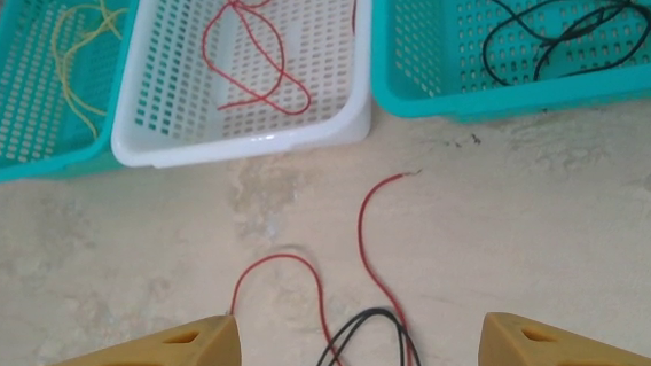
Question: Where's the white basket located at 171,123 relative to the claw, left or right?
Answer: Left.

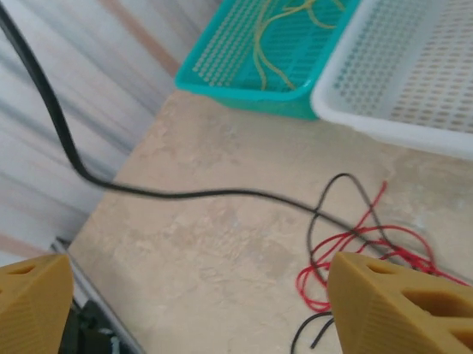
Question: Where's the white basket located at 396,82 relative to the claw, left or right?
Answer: Right.

